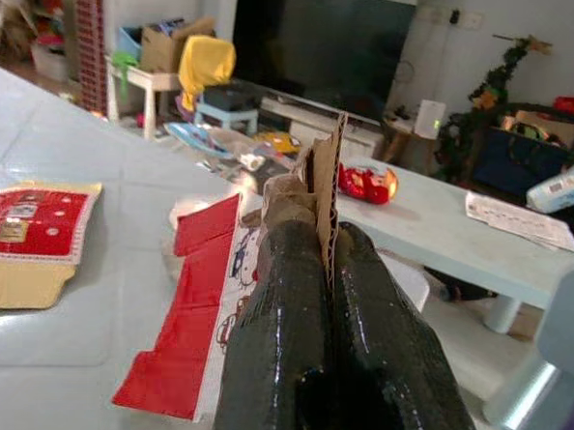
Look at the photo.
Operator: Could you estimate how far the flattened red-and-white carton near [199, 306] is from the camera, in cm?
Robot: about 19.1 centimeters
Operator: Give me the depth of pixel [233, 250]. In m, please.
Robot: about 0.188 meters
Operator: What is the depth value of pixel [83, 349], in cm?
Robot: about 21.8 centimeters
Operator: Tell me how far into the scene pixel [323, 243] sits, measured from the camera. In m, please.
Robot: about 0.083 meters
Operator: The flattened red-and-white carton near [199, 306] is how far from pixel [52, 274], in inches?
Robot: about 4.6 inches
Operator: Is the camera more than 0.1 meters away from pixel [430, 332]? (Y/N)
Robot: N
